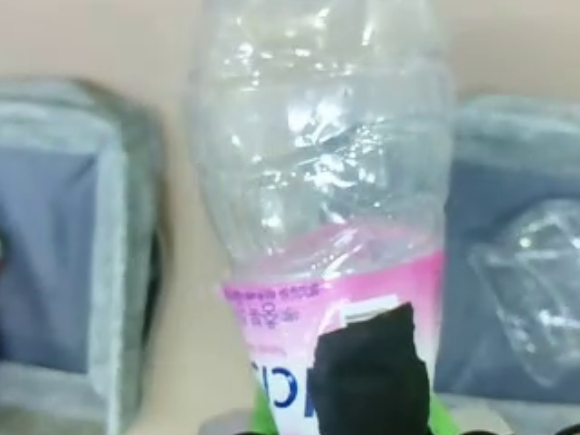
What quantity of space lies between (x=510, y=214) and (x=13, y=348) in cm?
34.9

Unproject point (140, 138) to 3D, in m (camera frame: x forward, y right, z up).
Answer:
(0.375, -0.086, 0.045)

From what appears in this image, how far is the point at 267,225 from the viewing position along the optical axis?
0.10 metres

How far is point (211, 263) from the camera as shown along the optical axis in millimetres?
423

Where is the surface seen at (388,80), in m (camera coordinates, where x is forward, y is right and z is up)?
(0.100, 0.015, 0.021)

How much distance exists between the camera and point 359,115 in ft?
0.32

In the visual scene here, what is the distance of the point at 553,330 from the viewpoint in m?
0.40

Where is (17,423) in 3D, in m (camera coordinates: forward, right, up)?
(0.425, -0.191, -0.145)

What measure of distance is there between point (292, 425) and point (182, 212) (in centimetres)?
32.4

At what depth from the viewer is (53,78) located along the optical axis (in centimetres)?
40.6

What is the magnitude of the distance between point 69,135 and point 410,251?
34.6cm

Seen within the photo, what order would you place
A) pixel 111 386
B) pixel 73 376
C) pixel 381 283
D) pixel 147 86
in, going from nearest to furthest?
pixel 381 283
pixel 111 386
pixel 147 86
pixel 73 376

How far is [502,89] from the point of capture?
0.39 meters

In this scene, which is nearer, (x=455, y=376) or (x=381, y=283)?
(x=381, y=283)

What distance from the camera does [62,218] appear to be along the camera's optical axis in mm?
418

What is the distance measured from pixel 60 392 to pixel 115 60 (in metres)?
0.23

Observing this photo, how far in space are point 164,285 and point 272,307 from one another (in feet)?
1.11

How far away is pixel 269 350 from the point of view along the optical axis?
0.334 feet

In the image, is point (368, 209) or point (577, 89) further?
point (577, 89)

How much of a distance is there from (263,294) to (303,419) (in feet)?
0.07

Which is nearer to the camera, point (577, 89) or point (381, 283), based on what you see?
point (381, 283)

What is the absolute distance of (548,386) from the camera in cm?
42.0

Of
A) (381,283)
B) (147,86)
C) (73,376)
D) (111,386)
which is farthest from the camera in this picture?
(73,376)
